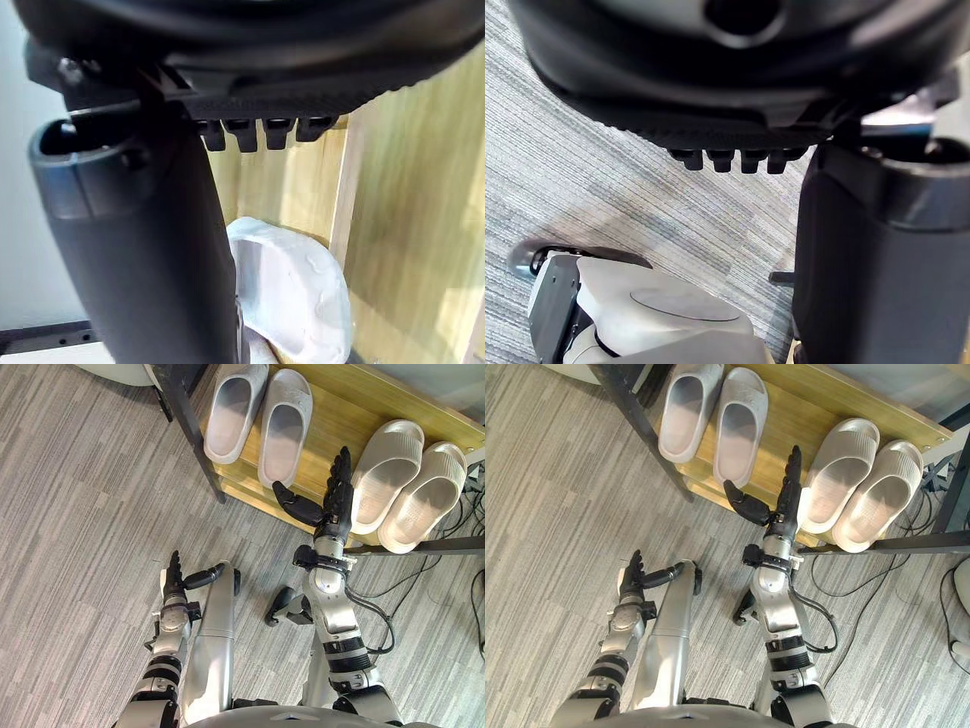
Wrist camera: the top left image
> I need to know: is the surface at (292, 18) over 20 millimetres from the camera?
yes
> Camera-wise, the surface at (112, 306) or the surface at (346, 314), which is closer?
the surface at (112, 306)
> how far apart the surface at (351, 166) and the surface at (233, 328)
approximately 127 millimetres
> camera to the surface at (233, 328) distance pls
approximately 83 millimetres
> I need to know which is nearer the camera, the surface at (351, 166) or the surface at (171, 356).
the surface at (171, 356)
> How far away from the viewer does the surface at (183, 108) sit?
approximately 61 millimetres
